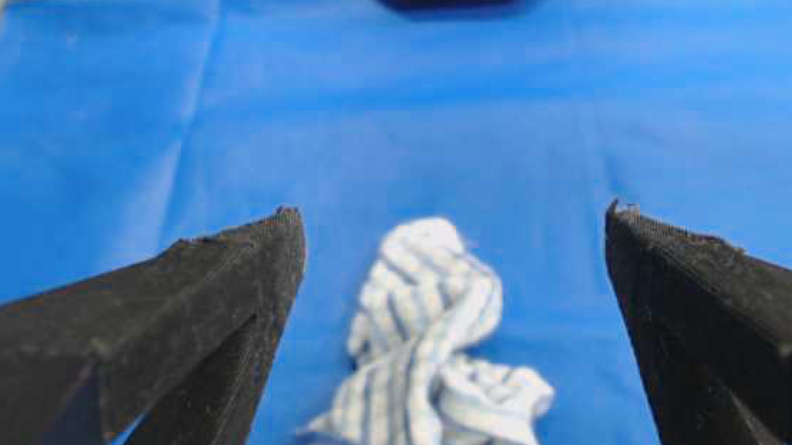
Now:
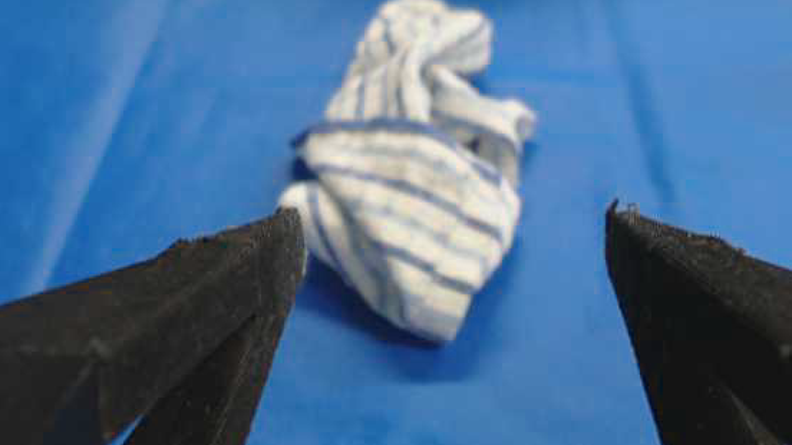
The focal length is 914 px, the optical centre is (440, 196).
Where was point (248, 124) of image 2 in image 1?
hidden
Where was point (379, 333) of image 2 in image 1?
out of view
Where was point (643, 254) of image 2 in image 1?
on the gripper
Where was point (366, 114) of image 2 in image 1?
[373, 437]
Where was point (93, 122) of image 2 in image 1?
hidden
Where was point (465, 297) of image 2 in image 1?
out of view
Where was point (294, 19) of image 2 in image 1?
hidden
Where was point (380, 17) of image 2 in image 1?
[383, 258]
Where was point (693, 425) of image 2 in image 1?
on the gripper
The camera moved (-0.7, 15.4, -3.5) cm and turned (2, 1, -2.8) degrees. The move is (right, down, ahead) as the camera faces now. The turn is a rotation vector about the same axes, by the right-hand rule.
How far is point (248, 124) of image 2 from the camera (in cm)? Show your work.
Match in image 1: hidden, so can't triangulate
Estimated depth ≈ 49.8 cm
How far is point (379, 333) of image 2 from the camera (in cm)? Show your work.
Match in image 1: out of view, so can't triangulate
Estimated depth ≈ 40.1 cm
